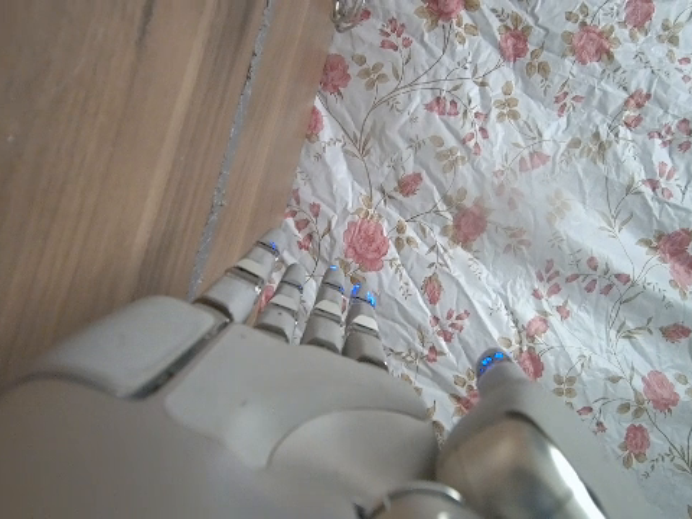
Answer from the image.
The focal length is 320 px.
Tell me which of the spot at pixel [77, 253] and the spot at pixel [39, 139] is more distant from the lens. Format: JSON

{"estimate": "spot at pixel [77, 253]"}

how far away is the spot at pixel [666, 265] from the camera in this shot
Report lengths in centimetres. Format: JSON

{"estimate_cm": 53.9}

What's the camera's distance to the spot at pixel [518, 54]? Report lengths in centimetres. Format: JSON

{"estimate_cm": 53.2}

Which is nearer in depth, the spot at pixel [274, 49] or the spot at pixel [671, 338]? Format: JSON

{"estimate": "spot at pixel [274, 49]"}

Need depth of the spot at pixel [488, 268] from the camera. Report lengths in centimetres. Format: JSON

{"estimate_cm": 54.0}

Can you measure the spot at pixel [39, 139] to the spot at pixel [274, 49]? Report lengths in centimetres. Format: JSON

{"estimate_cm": 24.3}

